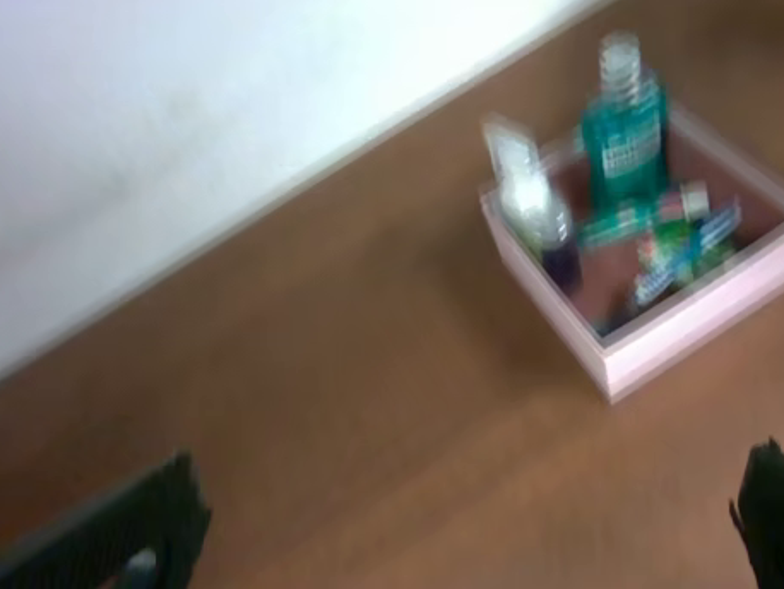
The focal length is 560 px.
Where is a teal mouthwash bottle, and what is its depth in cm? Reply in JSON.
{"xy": [623, 124], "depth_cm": 46.6}
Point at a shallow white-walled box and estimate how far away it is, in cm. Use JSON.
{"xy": [623, 356], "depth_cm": 41.0}
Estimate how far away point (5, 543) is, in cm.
55.6
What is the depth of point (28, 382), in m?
0.670
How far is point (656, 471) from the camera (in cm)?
43.2
